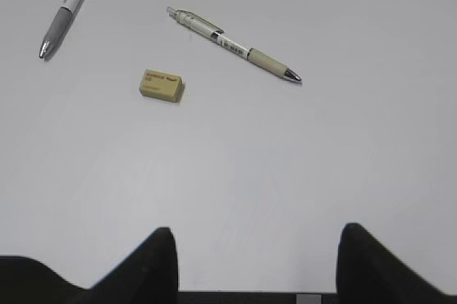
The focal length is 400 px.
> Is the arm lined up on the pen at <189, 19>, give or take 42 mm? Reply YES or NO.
NO
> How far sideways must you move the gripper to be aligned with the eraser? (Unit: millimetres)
Close to 84 mm left.
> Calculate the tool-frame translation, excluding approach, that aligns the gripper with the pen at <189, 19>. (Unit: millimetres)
Shift 61 mm left and 47 mm up.
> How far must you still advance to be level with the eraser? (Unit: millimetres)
That'd be 253 mm.
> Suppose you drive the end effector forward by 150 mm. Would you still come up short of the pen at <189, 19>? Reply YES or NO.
YES
